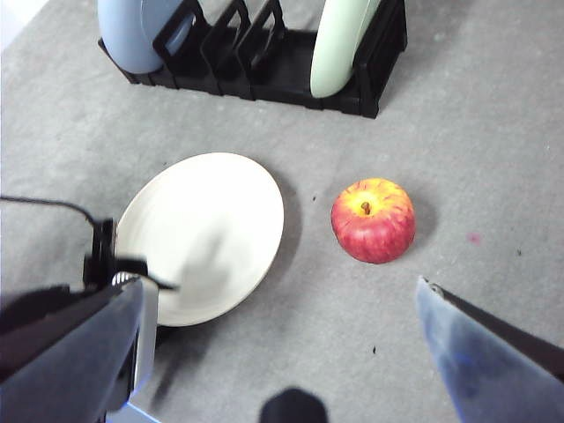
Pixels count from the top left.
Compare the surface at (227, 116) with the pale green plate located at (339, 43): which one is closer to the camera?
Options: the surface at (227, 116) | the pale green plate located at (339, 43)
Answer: the pale green plate located at (339, 43)
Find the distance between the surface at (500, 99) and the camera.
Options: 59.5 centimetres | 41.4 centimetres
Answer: 41.4 centimetres
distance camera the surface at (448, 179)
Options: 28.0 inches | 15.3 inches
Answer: 15.3 inches
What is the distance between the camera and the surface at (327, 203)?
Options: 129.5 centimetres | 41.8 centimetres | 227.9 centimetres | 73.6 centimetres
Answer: 41.8 centimetres
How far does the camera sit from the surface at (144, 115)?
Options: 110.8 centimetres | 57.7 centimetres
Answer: 57.7 centimetres
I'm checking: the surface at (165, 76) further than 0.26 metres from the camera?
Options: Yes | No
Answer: Yes
